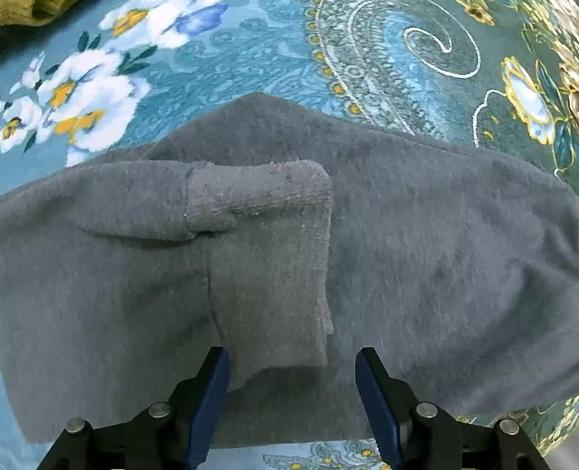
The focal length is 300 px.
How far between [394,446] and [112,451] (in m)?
0.077

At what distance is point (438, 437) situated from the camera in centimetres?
5.4

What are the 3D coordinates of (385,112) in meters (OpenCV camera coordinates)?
(0.047, -0.062, 0.132)

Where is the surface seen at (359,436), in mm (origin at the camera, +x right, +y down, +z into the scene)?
(35, 99, 119)

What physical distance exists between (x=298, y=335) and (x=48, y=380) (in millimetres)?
142

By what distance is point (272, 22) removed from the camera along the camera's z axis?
126mm

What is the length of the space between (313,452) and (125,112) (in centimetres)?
20.3

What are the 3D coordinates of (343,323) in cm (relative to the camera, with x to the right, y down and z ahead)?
(2.4, 3.8, 12.3)

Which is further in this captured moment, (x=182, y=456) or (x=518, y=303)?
(x=518, y=303)

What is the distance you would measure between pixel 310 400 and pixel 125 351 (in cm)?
8.9

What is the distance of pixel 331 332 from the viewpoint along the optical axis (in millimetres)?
121

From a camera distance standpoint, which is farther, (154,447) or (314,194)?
(314,194)

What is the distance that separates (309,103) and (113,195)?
9.8cm

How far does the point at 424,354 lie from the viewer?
0.407 feet

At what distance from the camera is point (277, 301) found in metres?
0.116

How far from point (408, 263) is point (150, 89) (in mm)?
151

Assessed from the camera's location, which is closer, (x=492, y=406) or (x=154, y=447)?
(x=154, y=447)

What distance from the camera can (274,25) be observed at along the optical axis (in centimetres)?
12.6

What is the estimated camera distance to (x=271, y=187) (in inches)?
4.35

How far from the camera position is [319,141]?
130mm

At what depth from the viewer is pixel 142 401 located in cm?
11.0
